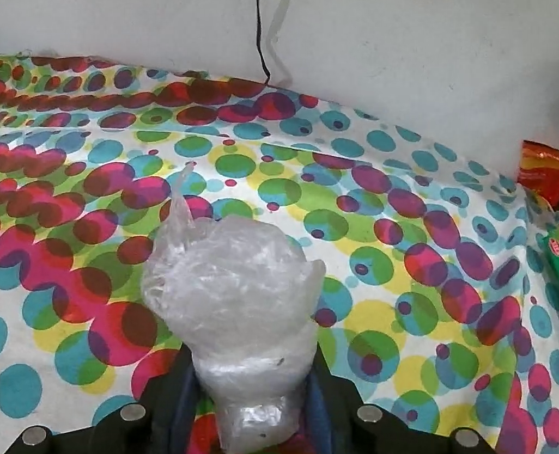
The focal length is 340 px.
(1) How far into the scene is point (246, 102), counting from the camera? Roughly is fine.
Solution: 26 centimeters
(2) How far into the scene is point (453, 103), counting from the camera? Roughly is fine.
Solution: 25 centimeters
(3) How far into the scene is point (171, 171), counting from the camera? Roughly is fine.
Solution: 19 centimeters
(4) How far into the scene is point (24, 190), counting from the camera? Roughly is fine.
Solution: 17 centimeters
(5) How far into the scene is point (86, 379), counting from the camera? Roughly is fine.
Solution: 11 centimeters
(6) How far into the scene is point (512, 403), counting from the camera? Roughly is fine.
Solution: 12 centimeters
